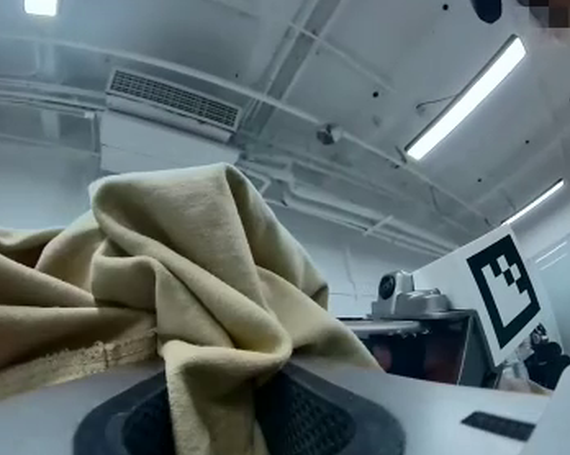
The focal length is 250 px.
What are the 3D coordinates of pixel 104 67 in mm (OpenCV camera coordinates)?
(-1275, -1221, 1318)

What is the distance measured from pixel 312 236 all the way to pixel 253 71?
1.729 meters

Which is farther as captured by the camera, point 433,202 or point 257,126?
point 433,202

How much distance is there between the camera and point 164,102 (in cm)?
128.5

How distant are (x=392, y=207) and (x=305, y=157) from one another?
193.3cm

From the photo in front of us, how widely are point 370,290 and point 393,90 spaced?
2.103m

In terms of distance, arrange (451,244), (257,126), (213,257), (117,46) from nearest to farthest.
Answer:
(213,257) < (117,46) < (257,126) < (451,244)

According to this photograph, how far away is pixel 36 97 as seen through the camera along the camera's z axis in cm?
105.0

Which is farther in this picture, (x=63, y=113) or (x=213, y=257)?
(x=63, y=113)

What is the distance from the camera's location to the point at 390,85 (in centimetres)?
218.6

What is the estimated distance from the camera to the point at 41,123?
1318 millimetres

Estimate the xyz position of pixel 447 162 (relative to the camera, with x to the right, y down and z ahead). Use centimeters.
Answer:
(236.2, -90.4, 333.5)

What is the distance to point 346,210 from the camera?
91.29 inches

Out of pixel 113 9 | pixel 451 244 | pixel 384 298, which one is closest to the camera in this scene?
pixel 384 298

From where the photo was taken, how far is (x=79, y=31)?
41.18 inches

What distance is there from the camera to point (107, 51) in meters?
0.943

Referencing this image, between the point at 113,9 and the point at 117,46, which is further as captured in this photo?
the point at 117,46

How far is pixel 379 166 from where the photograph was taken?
10.557 ft

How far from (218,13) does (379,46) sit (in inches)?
53.09

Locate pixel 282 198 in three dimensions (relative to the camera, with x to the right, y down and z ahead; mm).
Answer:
(-17, -245, 2120)

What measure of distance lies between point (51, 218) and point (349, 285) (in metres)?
2.798

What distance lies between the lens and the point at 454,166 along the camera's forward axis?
341.8 centimetres

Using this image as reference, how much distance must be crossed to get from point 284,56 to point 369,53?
2.793 feet
